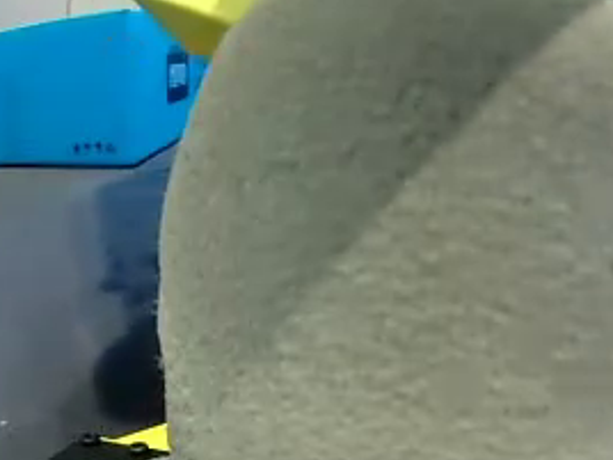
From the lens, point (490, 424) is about 37 mm away.
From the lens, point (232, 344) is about 47 mm away.
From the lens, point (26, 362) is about 172 mm away.
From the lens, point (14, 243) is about 277 mm away.
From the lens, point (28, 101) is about 412 mm away.
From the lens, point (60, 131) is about 418 mm away.
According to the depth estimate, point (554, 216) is 36 mm from the camera.
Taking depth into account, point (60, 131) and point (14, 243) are 180 mm apart.
